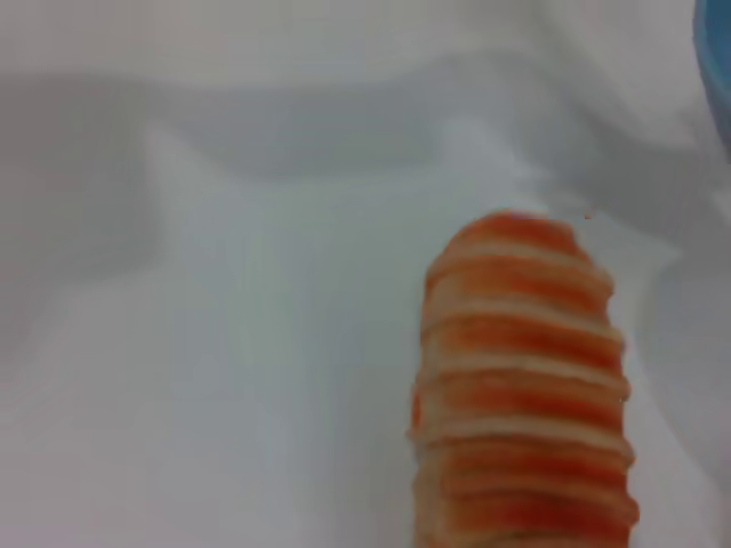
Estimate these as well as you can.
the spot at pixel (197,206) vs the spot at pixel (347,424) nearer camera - the spot at pixel (347,424)
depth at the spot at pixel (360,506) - 199 millimetres
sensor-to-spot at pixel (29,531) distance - 183 millimetres
